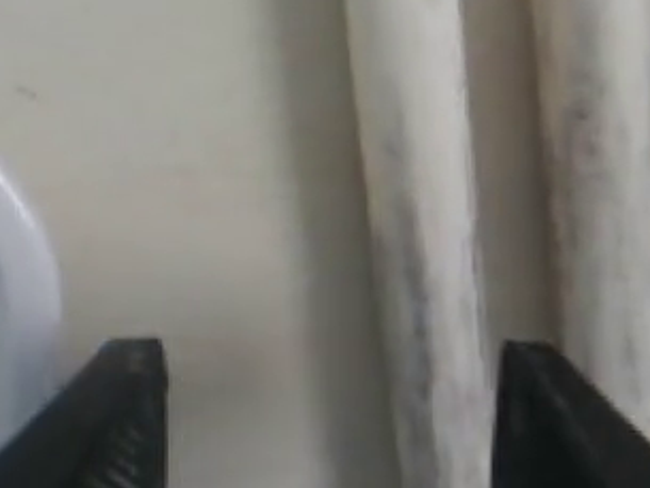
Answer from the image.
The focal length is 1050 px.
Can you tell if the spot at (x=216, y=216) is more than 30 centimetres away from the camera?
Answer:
no
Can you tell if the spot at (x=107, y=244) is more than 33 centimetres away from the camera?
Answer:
no
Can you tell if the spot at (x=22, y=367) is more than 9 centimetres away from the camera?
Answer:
yes
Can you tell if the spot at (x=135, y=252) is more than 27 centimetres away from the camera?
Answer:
no
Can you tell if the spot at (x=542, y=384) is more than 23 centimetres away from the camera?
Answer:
no
